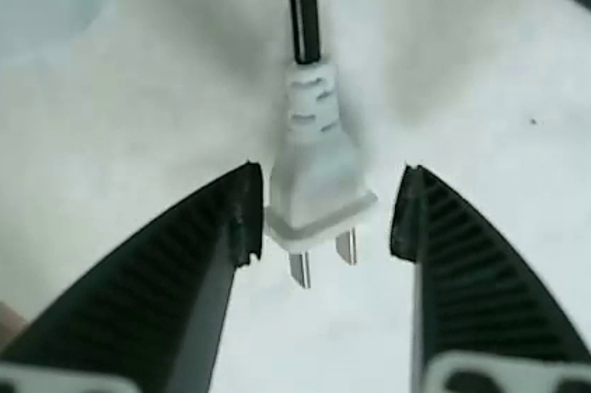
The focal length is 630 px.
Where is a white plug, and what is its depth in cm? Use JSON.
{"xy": [320, 199], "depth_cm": 14.0}
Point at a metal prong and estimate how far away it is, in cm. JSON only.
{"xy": [345, 242], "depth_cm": 15.4}
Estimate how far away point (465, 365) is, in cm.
7.7
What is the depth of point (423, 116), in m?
0.13
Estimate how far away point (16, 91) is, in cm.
14.3
